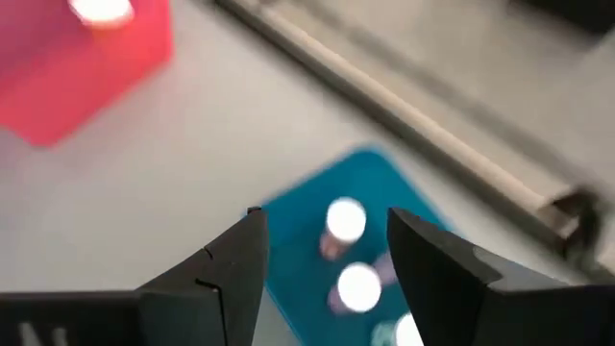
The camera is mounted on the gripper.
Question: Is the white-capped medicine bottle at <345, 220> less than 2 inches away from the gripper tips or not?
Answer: no

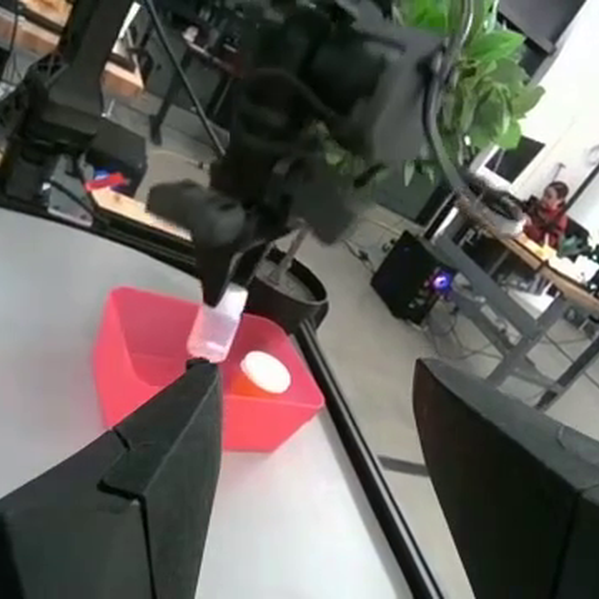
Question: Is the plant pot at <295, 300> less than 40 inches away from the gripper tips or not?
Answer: yes

